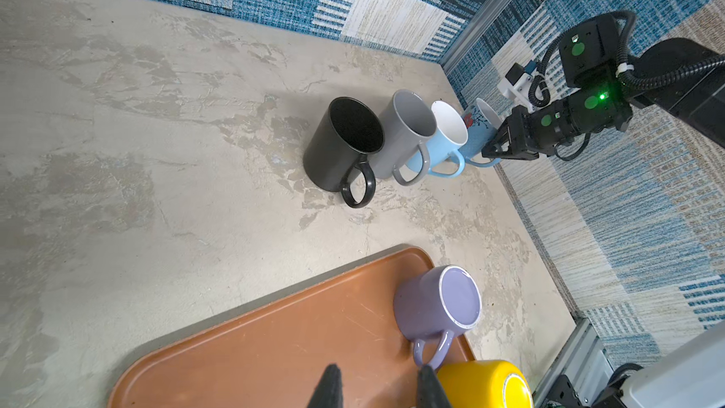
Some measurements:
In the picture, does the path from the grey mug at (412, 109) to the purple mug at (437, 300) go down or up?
down

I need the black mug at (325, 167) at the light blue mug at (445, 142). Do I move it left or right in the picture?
right

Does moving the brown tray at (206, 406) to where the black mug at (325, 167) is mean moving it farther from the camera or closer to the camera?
farther

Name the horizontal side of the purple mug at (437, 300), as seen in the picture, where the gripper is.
left

